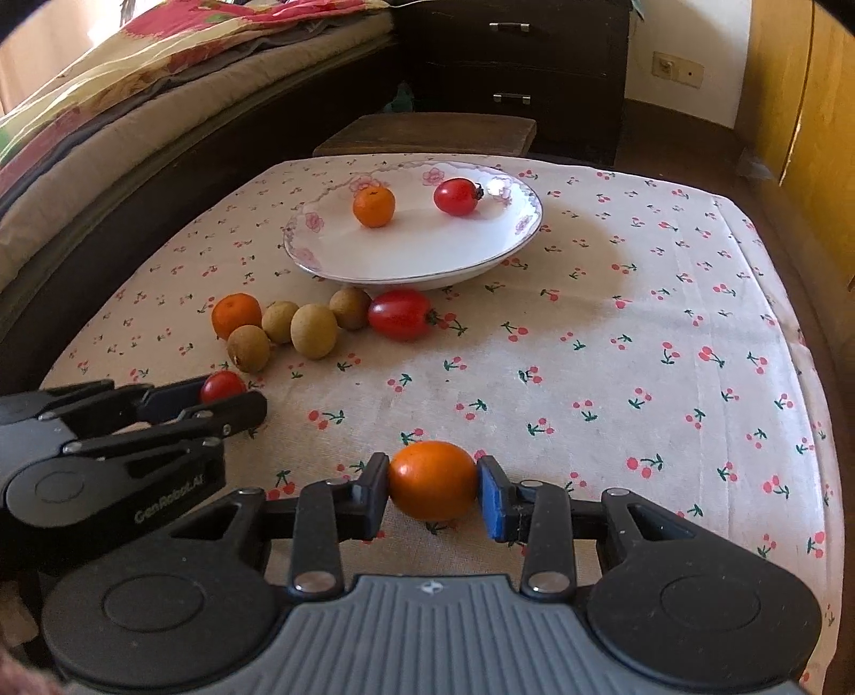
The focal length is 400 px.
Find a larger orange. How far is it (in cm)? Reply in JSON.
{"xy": [432, 476], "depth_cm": 12.6}
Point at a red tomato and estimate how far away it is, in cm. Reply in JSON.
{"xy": [455, 196], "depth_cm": 28.9}
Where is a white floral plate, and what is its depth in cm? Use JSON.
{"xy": [426, 249], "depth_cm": 27.9}
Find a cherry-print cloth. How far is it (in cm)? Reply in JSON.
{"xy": [636, 350], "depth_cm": 20.7}
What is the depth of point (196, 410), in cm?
15.3
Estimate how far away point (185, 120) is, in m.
0.348
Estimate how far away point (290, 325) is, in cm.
21.6
